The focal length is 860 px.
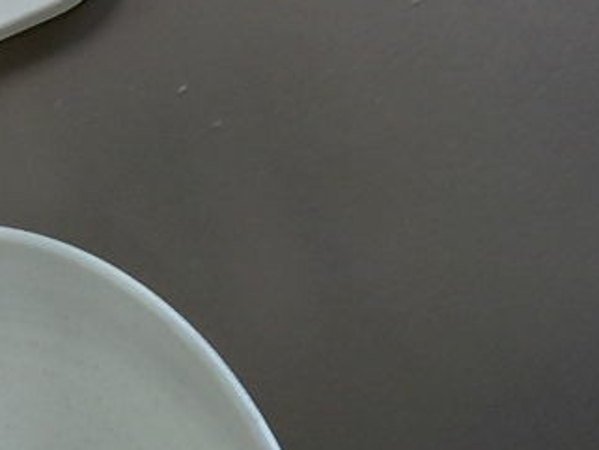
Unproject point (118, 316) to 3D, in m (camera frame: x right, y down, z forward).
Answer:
(-0.043, 0.022, 0.201)

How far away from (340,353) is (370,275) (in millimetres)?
24

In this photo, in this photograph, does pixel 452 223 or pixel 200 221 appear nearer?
pixel 452 223

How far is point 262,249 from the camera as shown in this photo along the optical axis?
260mm

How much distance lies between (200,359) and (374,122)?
0.096 meters

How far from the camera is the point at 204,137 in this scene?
27.5 centimetres

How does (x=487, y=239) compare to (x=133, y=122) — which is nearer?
(x=487, y=239)

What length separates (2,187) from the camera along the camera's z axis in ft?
0.963

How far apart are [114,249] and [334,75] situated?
0.089 meters

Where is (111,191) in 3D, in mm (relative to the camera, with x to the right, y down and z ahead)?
(-62, -11, 281)

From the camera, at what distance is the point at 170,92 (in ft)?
0.928

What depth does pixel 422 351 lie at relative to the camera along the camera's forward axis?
0.239m

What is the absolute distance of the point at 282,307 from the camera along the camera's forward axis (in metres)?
0.254

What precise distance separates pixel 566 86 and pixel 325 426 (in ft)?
0.382

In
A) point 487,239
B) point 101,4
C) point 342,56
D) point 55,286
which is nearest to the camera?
point 55,286

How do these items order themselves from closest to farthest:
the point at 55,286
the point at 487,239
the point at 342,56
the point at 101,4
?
the point at 55,286, the point at 487,239, the point at 342,56, the point at 101,4

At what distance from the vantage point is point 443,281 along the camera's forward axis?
9.54 inches

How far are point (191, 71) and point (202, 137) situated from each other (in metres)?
0.023

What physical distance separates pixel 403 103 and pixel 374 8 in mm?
33

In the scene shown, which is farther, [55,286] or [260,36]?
[260,36]

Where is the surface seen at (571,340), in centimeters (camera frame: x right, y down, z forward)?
(7.1, 3.0, 22.9)

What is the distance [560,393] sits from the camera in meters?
0.226

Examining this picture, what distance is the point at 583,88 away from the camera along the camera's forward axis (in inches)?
9.59
